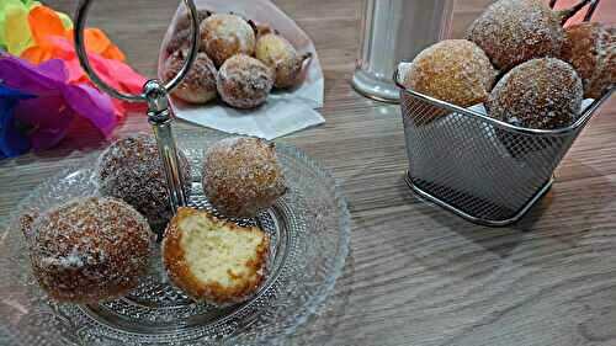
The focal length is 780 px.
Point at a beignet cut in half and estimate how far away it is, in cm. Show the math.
Pixel: (214, 257)
Opposite edges: (164, 238), (265, 277)
Span in the image = √((265 − 164)² + (277 − 238)²) = 108 px
Physical span ≈ 4.8 cm
Distance = focal length × physical span / span in the image = 780 × 4.8 / 108 = 34.7 cm
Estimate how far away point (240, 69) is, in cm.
49.8
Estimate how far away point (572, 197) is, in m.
0.433
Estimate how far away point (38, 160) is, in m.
0.461
